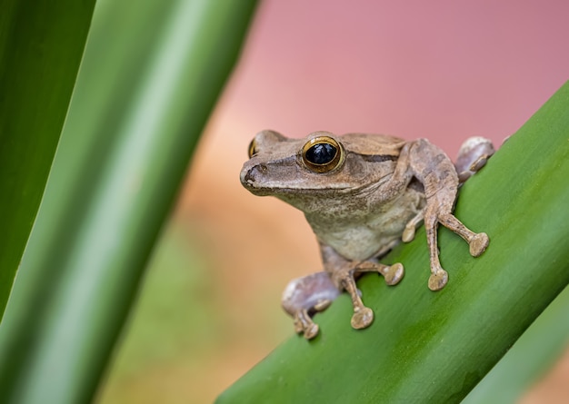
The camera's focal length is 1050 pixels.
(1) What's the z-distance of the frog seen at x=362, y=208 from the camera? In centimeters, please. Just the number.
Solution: 18.3
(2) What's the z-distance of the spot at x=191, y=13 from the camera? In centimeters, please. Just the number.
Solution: 16.1
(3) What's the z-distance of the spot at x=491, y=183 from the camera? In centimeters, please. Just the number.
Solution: 13.4
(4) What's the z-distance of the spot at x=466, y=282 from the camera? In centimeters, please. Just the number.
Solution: 13.0
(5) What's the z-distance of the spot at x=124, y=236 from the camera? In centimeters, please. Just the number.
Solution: 16.0
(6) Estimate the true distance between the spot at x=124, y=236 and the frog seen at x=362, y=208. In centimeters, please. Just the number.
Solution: 4.4
